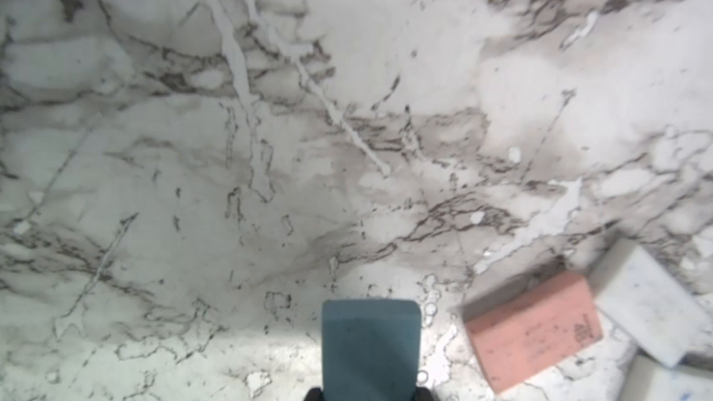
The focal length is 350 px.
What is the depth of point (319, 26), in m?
0.100
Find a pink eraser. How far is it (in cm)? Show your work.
Pixel: (533, 330)
Edges: (478, 360), (592, 301)
Size in pixels = sqrt((592 - 478)**2 + (360 - 301)**2) = 128 px
Physical size ~ 4.2 cm
Depth = focal length * physical size / size in pixels = 350 * 4.2 / 128 = 11.5 cm
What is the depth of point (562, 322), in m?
0.118
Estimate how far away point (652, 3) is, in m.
0.110
